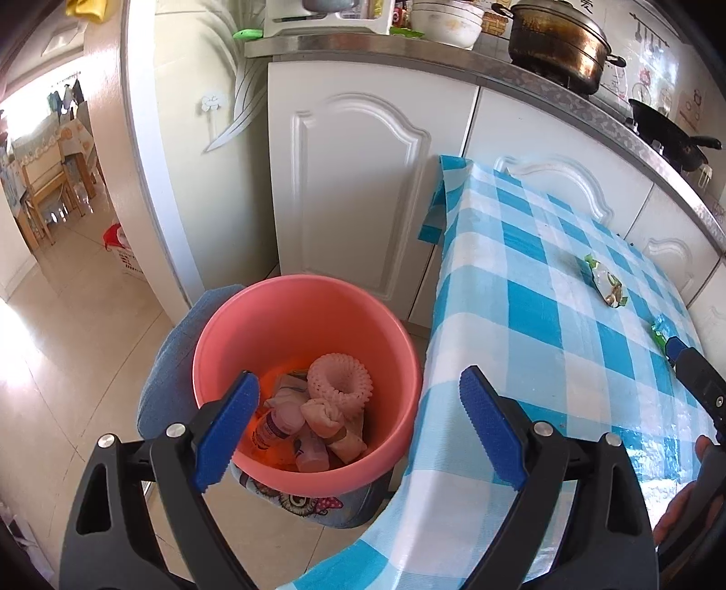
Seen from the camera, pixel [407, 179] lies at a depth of 19.7 inches.
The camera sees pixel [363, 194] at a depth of 21.9 inches.
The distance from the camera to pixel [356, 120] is 17.5 inches.
